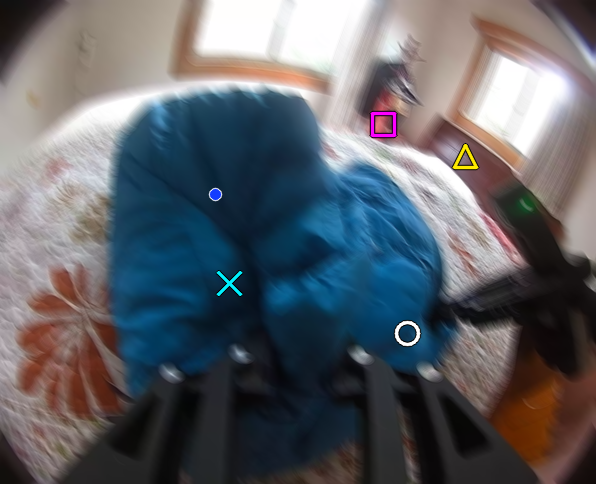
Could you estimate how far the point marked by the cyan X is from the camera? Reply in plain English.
The point marked by the cyan X sits 10.6 centimeters from the camera.
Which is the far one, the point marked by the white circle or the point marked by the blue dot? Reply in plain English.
Comparing the point marked by the blue dot and the point marked by the white circle, the more distant object is the point marked by the white circle.
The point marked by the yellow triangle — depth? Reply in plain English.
From the lens, the point marked by the yellow triangle is about 173.6 centimeters away.
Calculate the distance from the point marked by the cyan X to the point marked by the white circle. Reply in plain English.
Measured in 3D, the distance from the point marked by the cyan X to the point marked by the white circle is 12.2 centimeters.
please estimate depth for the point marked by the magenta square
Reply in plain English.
The camera sees the point marked by the magenta square at a depth of 198.3 centimeters.
